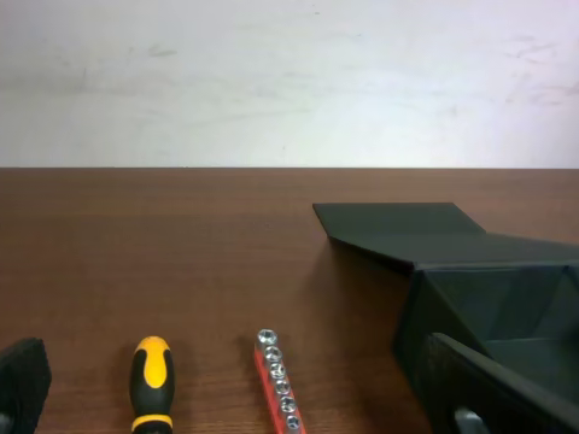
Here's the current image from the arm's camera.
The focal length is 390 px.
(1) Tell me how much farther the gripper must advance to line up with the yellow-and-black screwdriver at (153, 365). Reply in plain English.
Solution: 122 millimeters in the pointing direction.
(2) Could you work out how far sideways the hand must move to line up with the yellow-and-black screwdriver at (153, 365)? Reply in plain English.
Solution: From here, 56 millimeters left.
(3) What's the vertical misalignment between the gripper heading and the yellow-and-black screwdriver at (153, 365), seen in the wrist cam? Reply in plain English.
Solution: You need 133 millimeters down.
